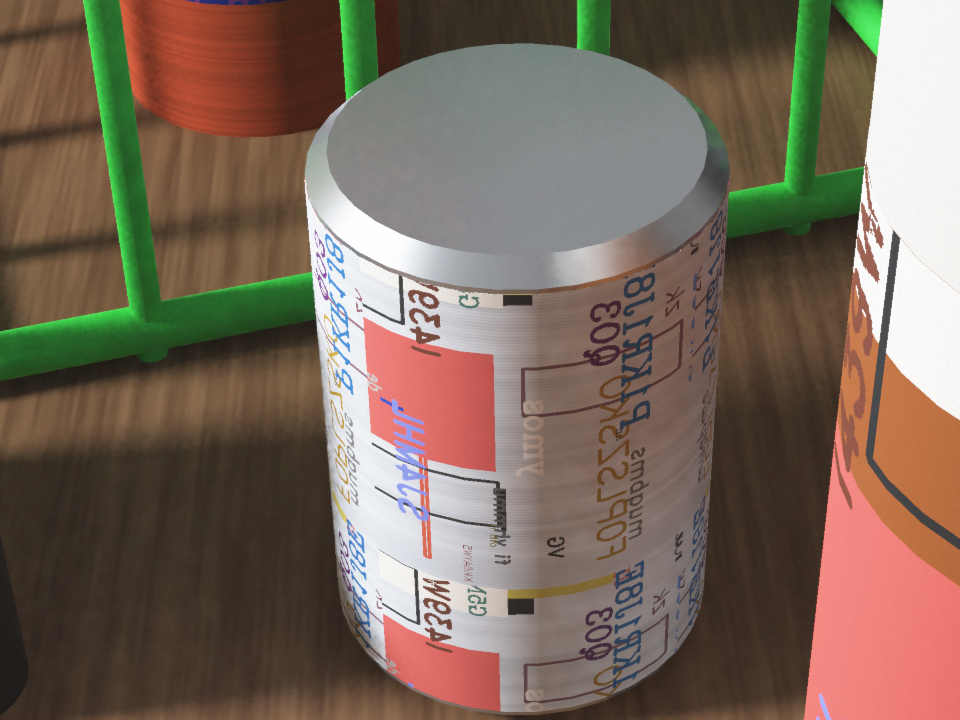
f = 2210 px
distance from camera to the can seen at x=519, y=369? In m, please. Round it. 0.37
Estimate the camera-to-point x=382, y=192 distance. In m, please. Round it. 0.37
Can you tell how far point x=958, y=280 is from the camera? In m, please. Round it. 0.27
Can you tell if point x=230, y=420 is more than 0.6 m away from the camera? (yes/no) No.
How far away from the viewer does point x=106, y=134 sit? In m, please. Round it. 0.47
